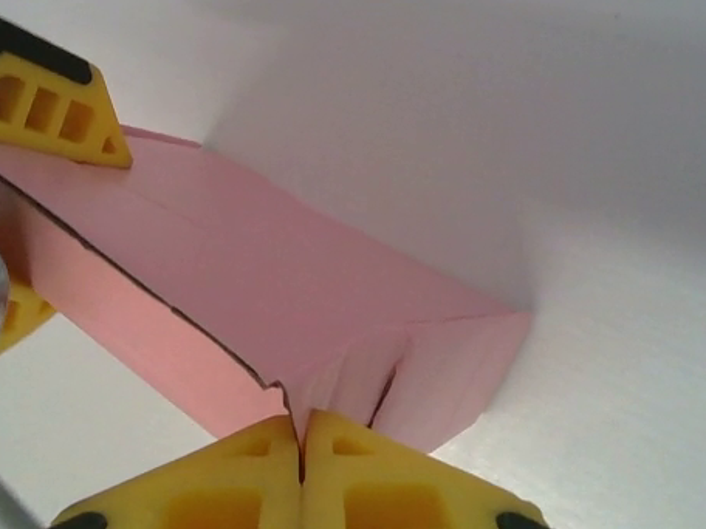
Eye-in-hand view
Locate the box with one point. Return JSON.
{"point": [262, 283]}
